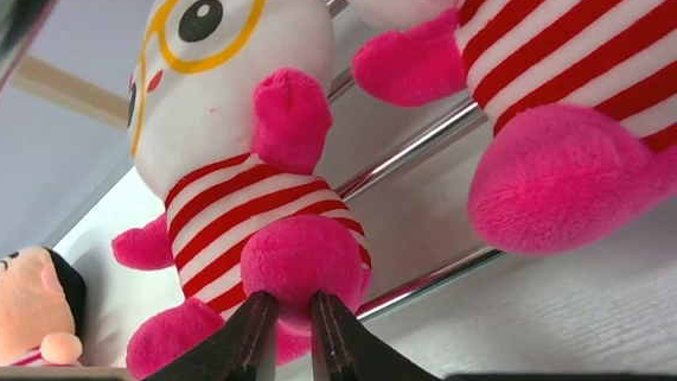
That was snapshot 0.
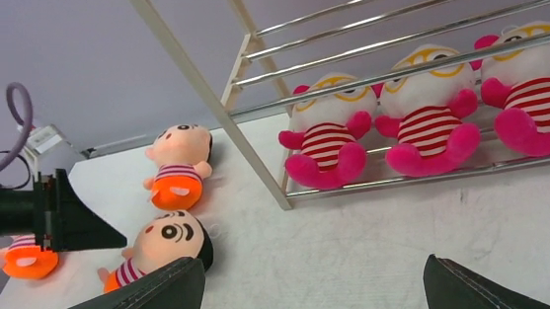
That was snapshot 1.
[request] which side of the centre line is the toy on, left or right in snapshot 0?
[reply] left
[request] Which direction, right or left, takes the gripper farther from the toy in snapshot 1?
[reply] left
